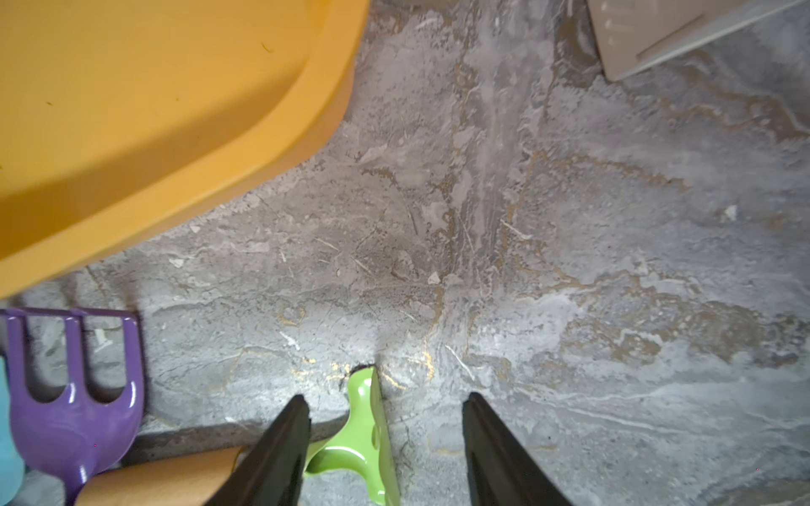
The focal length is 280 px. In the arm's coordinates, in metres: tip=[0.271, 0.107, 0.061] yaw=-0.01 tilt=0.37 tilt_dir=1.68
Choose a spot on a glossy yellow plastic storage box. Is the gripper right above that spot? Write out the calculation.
Glossy yellow plastic storage box: at (164, 102)
Where the gripper would land: (395, 342)
Offset right in the image ≈ -0.109 m
Offset up in the image ≈ 0.110 m
Image right, in the arm's axes = (cos(yaw), sin(yaw)) = (cos(-0.01), sin(-0.01)) = (1.000, -0.010)
Image up, in the arm's axes = (-sin(yaw), cos(yaw)) = (0.010, 1.000)
Move = offset right × image right + offset up × image up = -0.109 × (1.000, -0.010) + 0.110 × (0.010, 1.000) = (-0.108, 0.111) m
New position = tip + move = (0.271, 0.107) + (-0.108, 0.111) = (0.163, 0.218) m
Length of the move = √((-0.108)² + 0.111²) = 0.155 m
Lined up (within 0.02 m)? 0.155 ≥ 0.02, so no
